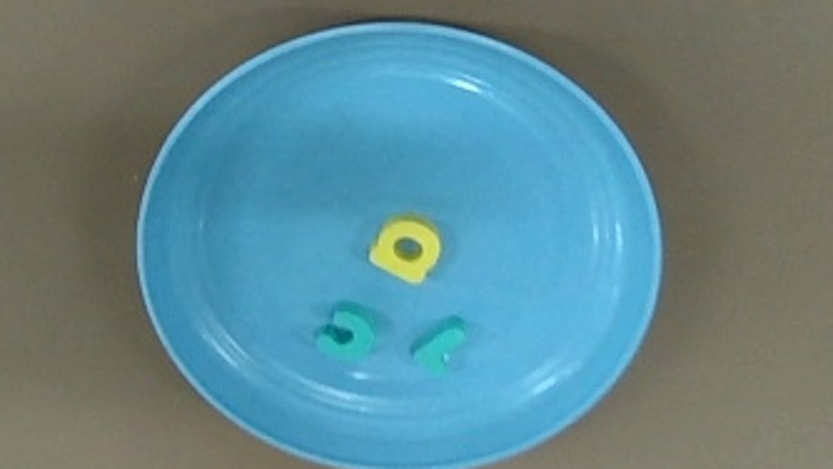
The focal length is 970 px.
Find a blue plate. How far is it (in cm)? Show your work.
Pixel: (350, 128)
Edge pixels: (138, 248), (659, 248)
Apparent size = 659 - 138 = 521 px
Physical size ≈ 19.5 cm
Distance from the camera = focal length · physical size / apparent size = 970 · 19.5 / 521 = 36.3 cm
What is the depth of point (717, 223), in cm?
37.0
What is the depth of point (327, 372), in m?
0.41
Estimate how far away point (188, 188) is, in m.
0.37
